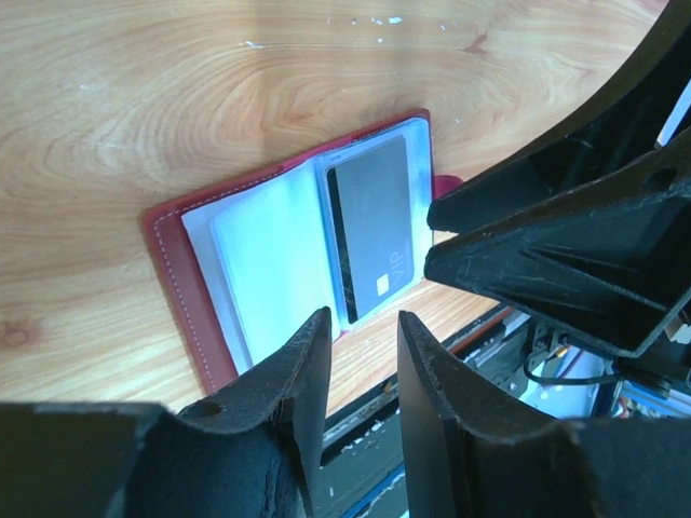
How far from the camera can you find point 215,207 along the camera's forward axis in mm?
177

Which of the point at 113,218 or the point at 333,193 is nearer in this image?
the point at 113,218

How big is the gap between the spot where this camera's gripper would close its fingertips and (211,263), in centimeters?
6.8

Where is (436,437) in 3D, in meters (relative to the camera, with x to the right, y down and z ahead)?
(0.013, 0.025, 0.064)

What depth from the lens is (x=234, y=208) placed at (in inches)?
7.16

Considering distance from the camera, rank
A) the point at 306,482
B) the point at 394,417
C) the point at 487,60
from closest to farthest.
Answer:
the point at 306,482 < the point at 487,60 < the point at 394,417

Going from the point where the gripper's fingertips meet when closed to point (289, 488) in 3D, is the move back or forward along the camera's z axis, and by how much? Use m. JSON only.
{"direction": "back", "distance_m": 0.085}

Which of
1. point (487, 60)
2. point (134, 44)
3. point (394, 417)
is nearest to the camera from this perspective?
point (134, 44)

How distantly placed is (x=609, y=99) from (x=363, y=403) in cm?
22.2

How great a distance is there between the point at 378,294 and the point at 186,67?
0.478 ft

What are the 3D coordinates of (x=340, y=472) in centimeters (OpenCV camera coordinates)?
(-0.3, 13.9, 30.2)

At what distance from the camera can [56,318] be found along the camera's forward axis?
0.154 meters

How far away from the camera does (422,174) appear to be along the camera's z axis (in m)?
0.251

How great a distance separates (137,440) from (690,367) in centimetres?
51.4

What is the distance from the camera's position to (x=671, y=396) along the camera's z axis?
0.459 m

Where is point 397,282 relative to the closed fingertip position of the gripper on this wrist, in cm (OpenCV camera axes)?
(2.4, -0.6, 11.4)

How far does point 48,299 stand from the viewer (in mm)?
150

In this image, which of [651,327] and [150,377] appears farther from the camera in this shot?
[150,377]

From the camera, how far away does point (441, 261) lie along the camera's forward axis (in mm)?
167

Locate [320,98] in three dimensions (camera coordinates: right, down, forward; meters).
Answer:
(-0.011, -0.068, 0.201)

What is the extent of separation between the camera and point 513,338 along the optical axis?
17.77 inches

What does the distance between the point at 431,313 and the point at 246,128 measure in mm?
193

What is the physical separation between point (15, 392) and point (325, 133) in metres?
0.149

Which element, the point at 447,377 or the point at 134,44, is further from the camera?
the point at 134,44

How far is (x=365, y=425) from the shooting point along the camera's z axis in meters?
0.314

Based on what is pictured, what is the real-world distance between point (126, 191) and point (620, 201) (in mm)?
155

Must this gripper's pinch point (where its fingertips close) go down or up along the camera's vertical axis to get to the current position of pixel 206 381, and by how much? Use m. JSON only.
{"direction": "down", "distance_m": 0.034}
